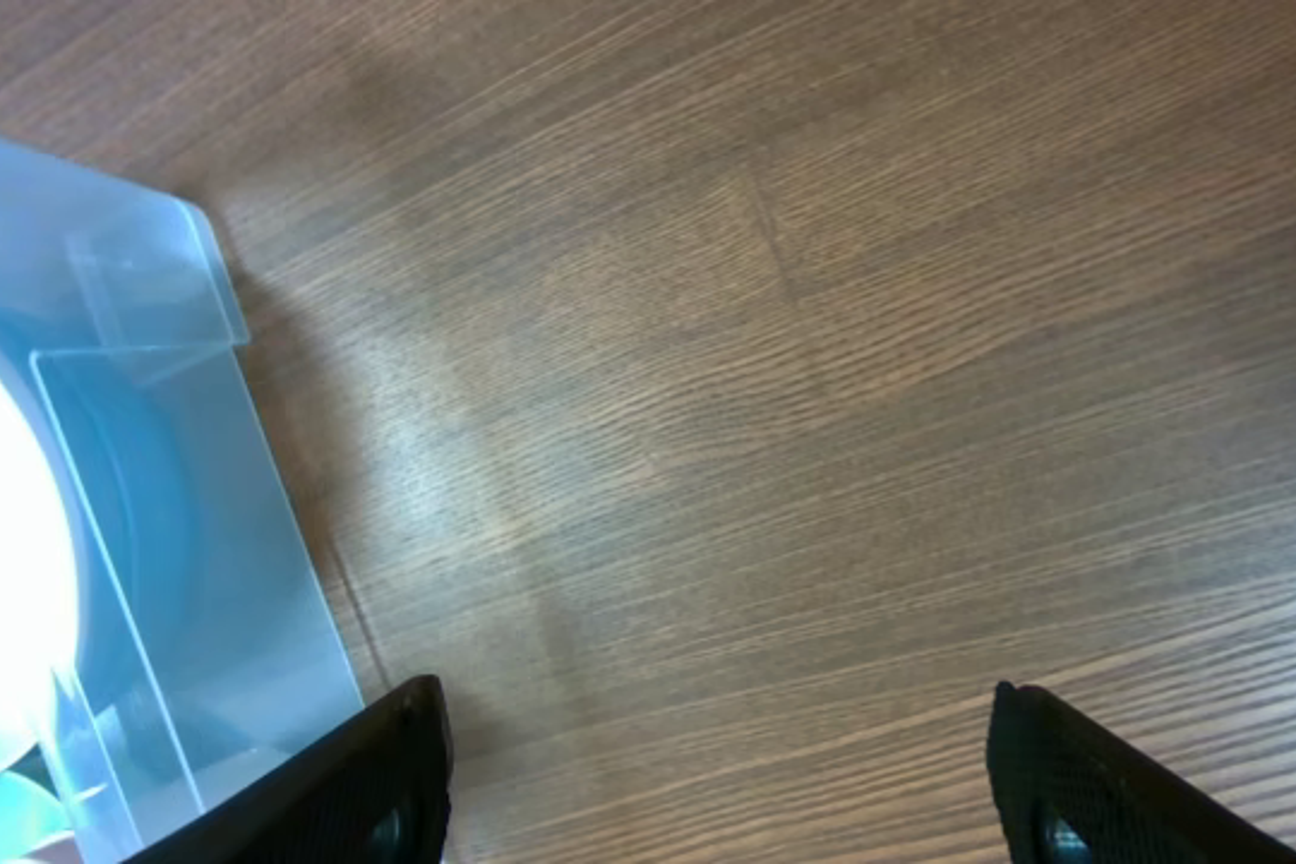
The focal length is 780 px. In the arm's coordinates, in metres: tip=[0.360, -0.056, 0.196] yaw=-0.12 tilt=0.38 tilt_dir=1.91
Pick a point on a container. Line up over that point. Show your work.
Container: at (174, 675)
Going straight down, the gripper lands at: (836, 472)
Error right in the picture: about -0.205 m
Error up in the picture: about -0.058 m
Picture right, in the arm's axes = (cos(yaw), sin(yaw)) = (cos(-0.12), sin(-0.12)) = (0.993, -0.120)
Picture up, in the arm's axes = (-sin(yaw), cos(yaw)) = (0.120, 0.993)
Move = error right * picture right + error up * picture up = -0.205 * (0.993, -0.120) + (-0.058) * (0.120, 0.993) = (-0.211, -0.033) m
Target = tip + move = (0.360, -0.056) + (-0.211, -0.033) = (0.149, -0.089) m
Distance to move = sqrt((-0.211)^2 + (-0.033)^2) = 0.214 m
Lined up before moving (within 0.02 m)? 0.214 >= 0.02, so no
